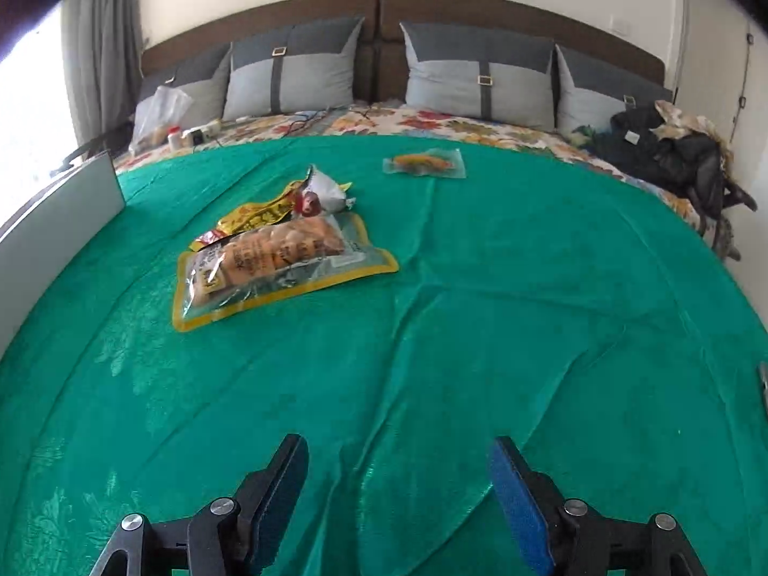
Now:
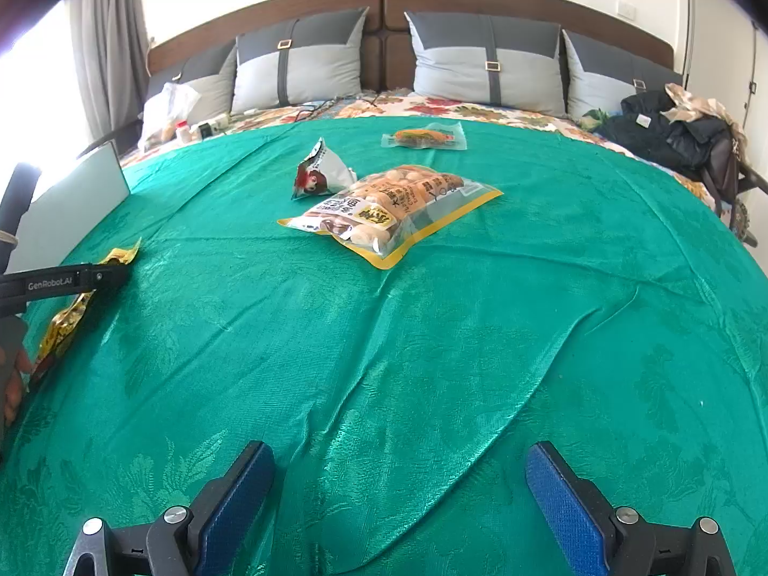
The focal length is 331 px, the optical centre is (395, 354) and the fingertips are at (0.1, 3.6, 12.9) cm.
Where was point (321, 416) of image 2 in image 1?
[351, 454]
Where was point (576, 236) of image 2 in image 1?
[570, 272]
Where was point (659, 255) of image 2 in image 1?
[646, 289]
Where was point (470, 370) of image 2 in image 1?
[479, 411]
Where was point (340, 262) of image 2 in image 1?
[353, 301]
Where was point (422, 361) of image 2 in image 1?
[437, 403]
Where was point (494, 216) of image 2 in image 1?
[494, 253]
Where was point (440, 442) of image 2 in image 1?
[457, 476]
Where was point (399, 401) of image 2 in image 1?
[419, 440]
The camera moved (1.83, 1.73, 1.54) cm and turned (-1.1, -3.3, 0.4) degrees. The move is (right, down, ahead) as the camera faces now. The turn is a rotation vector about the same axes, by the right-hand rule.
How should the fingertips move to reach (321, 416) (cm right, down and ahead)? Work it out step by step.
In image 1: (351, 454)
Lens distortion: small
With the camera's turn undone = (351, 454) rotated by (1.1, 3.3, -0.4) degrees = (371, 447)
Parallax in x = 371 - 321 = 50 px
Pixels from centre = 371 - 395 = -24 px
Depth = (focal length * move right - pixels from centre * move ahead) / parallax = (331 * 1.83 - (-24) * 1.54) / 50 = (605.73 - (-36.96)) / 50 = 642.69 / 50 = 12.9 cm
Right of the camera = (x - centre x) * depth / focal length = (321 - 395) * 12.9 / 331 = -2.9 cm
Down from the camera = (y - centre y) * depth / focal length = (416 - 354) * 12.9 / 331 = 2.4 cm
From the fingertips = (right, down, depth) - fingertips = (-2.9, 2.4, 12.9) - (0.1, 3.6, 12.9) = (-3.0, -1.2, 0.0) cm
Is that point where the fingertips would close? maybe
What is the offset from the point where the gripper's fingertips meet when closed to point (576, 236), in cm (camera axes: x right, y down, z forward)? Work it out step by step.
In image 1: (570, 272)
Lens distortion: too large to triangulate
Estimated depth ≈ 20.5 cm
Right of the camera ≈ 13.2 cm
Down from the camera ≈ -8.7 cm
From the fingertips = (right, down, depth) - fingertips = (13.2, -8.7, 20.5) - (0.1, 3.6, 12.9) = (13.1, -12.3, 7.6) cm
Is that point where the fingertips would close? no
